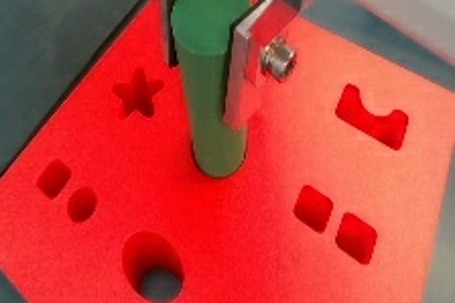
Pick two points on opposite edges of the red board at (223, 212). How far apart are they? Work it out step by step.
Actual size ~ 24.8 cm
Edges: (9, 170), (429, 254)
Size in the image = sqrt((429 - 9)**2 + (254 - 170)**2) = 428 px
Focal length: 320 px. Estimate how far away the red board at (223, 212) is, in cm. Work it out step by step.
Depth = focal length * actual size / size in the image = 320 * 24.8 / 428 = 18.5 cm
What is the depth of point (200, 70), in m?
0.126
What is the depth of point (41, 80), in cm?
27.6
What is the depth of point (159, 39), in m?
0.246
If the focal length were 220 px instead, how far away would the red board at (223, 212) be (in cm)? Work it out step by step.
Depth = focal length * actual size / size in the image = 220 * 24.8 / 428 = 12.7 cm
